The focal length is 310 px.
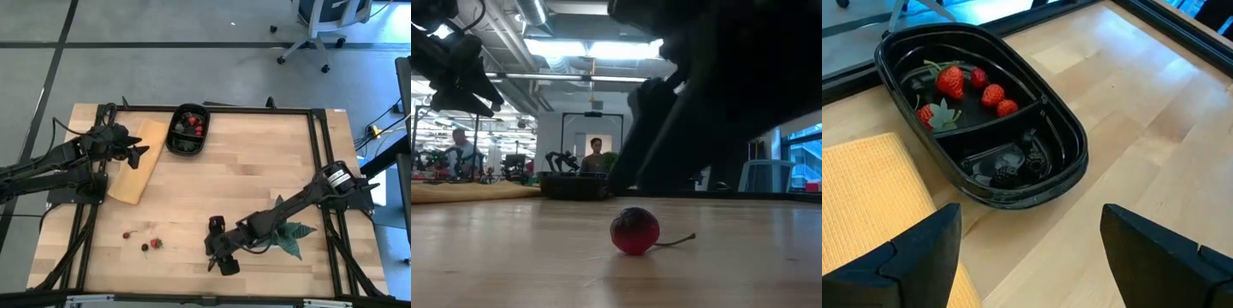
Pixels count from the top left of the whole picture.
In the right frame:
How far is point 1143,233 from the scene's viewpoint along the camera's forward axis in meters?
0.080

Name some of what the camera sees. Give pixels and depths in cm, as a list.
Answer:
- tan mat [838, 198]: 21.4 cm

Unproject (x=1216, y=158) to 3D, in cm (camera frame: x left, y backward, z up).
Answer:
(-26.0, -46.1, -0.7)

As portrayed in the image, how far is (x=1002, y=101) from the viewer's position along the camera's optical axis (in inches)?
14.12

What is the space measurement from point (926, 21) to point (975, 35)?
1.806 m

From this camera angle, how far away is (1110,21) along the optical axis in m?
0.642

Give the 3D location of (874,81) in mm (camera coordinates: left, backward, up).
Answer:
(164, -322, 77)

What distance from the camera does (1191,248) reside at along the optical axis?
7.3cm

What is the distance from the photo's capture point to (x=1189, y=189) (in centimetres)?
39.8

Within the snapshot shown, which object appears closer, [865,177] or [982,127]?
[865,177]

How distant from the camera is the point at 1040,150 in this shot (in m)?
0.337

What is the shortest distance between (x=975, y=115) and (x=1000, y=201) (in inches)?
5.27

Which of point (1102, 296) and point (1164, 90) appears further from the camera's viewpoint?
point (1164, 90)

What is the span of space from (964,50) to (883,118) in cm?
13.2

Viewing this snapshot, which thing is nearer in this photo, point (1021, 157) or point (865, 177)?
point (865, 177)

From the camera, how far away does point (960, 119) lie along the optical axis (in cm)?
33.0

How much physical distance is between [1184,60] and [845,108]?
602mm

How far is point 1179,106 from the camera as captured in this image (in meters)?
0.517
